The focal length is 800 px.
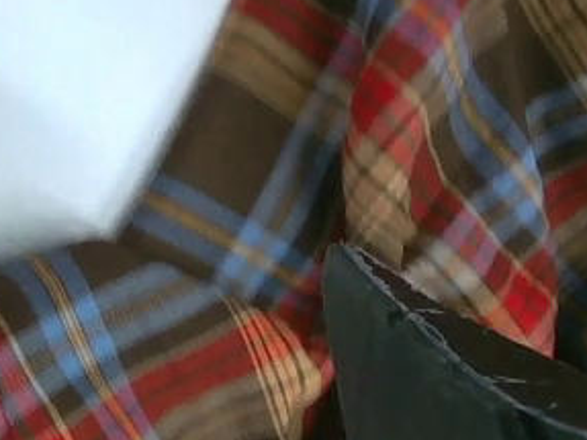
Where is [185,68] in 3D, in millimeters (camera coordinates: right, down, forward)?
(-39, -54, 279)

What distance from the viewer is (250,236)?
0.956 feet

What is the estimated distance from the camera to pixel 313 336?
29.7cm

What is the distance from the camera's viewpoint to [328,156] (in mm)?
302

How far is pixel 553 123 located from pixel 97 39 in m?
0.184

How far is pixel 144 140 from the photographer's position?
10.83 inches

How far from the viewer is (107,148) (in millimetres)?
270

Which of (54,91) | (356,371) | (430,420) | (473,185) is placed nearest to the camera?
(430,420)

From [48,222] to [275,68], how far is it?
3.89 inches

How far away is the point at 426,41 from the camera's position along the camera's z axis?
0.926ft

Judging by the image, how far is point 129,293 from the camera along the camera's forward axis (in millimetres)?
259

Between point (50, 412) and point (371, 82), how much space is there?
0.499 feet

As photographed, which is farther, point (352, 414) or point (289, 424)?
point (289, 424)

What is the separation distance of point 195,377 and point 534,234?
144mm

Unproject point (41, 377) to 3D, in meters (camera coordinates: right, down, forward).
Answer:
(-0.075, 0.047, 0.233)

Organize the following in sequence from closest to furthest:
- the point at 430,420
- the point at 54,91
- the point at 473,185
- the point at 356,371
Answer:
1. the point at 430,420
2. the point at 356,371
3. the point at 54,91
4. the point at 473,185

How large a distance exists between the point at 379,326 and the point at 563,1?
0.789 ft

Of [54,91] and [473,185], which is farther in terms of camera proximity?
[473,185]

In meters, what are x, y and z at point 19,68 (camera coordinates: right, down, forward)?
(-0.092, -0.051, 0.254)

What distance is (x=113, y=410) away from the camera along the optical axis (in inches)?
9.66

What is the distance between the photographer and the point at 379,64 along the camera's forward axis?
11.07 inches

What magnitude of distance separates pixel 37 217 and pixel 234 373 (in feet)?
0.276

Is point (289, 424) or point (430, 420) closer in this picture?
point (430, 420)
